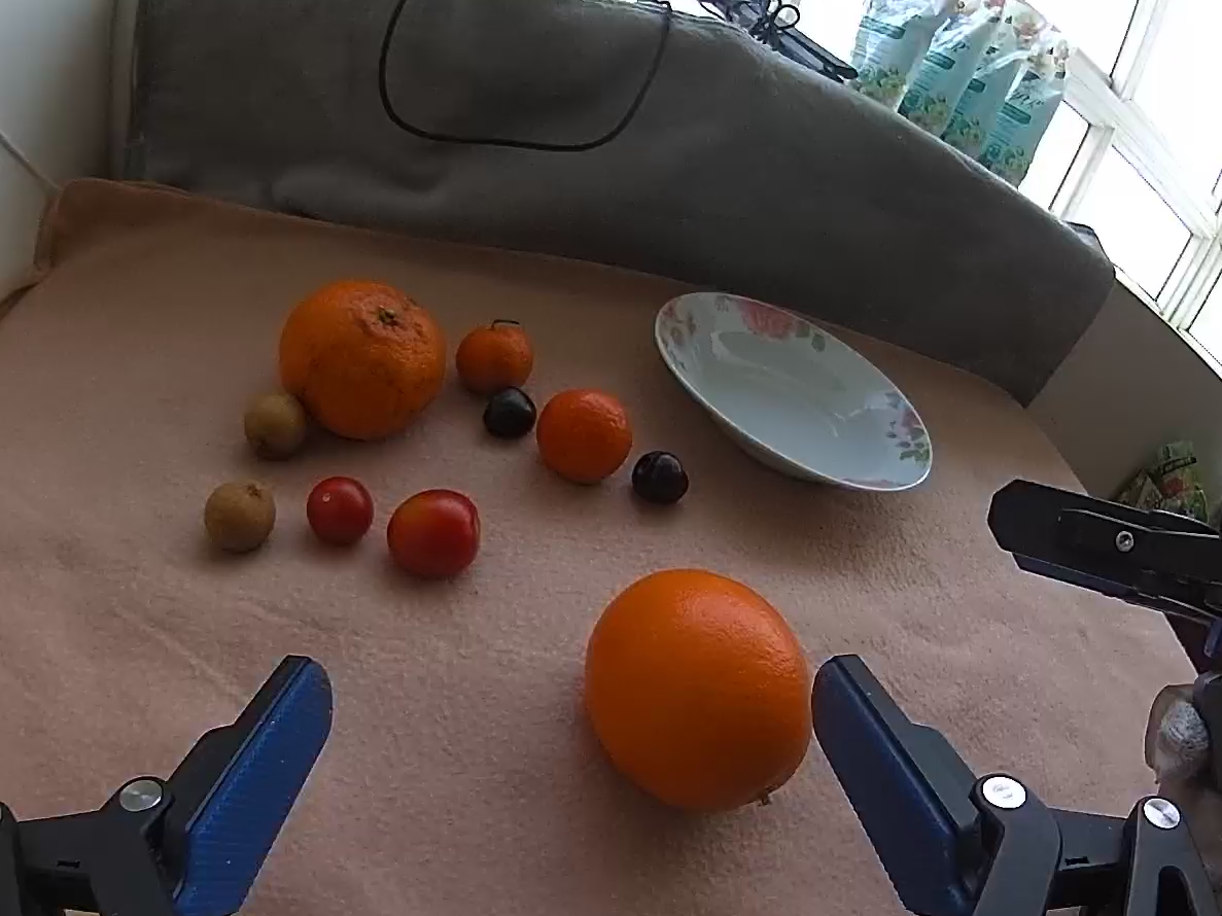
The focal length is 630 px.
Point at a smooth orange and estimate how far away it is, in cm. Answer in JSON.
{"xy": [582, 434], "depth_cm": 25.8}
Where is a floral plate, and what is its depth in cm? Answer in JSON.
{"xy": [804, 407], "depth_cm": 37.1}
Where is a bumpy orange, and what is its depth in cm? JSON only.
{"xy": [696, 671], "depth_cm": 15.4}
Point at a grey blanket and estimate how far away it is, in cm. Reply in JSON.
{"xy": [759, 178], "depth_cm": 36.0}
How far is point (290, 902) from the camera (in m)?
0.125
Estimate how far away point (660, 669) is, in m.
0.158
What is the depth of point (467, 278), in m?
0.377
